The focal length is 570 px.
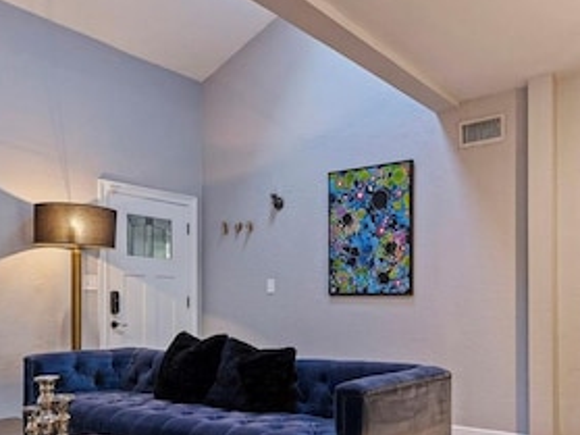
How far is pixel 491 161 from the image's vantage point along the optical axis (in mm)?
4227

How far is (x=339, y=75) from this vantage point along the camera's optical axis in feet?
16.9

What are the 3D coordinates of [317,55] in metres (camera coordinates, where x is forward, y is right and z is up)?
(5.39, 0.26, 1.42)

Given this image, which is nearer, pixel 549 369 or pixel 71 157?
pixel 549 369

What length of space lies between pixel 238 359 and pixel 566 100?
2790 mm

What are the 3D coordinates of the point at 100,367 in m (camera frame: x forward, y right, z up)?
(4.26, -1.41, -1.14)

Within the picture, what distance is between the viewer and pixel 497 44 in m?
3.58

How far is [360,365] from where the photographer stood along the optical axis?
315cm

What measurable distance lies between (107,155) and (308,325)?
234 cm

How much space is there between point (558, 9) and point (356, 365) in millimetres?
2206

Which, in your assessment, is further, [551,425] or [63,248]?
[63,248]

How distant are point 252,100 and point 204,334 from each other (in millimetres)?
2361

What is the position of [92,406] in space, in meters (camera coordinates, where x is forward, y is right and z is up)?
(3.37, -1.18, -1.15)

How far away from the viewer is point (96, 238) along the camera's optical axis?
14.8 feet

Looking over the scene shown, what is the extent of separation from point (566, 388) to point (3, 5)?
196 inches

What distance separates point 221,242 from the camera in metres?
5.81

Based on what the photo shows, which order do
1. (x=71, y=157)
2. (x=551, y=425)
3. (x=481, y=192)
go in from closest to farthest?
(x=551, y=425) → (x=481, y=192) → (x=71, y=157)

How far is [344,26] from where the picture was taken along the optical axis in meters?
3.27

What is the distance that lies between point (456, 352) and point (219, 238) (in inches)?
106

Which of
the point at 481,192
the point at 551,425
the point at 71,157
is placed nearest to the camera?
the point at 551,425

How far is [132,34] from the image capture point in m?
5.38

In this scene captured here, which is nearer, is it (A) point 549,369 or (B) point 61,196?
(A) point 549,369

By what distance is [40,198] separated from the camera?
15.6 ft
